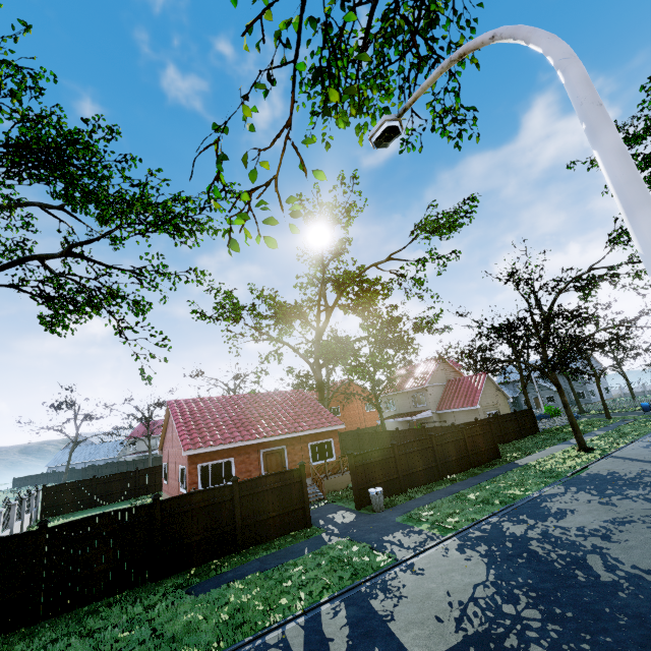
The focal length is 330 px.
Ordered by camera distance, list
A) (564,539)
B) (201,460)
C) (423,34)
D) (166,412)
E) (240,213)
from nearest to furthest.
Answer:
(240,213) → (423,34) → (564,539) → (201,460) → (166,412)

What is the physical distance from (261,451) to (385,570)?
39.1ft

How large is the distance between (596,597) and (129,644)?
1062 cm

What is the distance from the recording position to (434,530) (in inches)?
465

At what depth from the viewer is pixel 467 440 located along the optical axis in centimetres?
2066

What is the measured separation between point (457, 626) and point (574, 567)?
3.82m

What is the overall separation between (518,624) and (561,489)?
33.7ft

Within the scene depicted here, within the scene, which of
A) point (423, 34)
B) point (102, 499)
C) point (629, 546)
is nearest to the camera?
point (423, 34)

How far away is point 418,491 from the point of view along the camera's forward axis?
16.9 metres

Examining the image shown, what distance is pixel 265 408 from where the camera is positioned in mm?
23312

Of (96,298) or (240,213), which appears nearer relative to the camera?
(240,213)

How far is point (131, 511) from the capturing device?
1084 cm

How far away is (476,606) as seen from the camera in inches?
283

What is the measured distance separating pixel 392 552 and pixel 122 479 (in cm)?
2829

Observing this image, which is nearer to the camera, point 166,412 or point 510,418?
point 166,412

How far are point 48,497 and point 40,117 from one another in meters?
27.6

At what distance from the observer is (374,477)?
16266mm

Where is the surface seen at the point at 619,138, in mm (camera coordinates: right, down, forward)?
(2477, -1570, 2738)

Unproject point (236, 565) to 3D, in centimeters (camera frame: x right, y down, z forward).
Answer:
(-307, 826, 1122)

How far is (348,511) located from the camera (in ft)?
50.1

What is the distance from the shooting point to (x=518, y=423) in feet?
97.4

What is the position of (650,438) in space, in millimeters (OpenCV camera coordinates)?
(22044, 7693, 22078)

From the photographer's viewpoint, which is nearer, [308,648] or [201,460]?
[308,648]
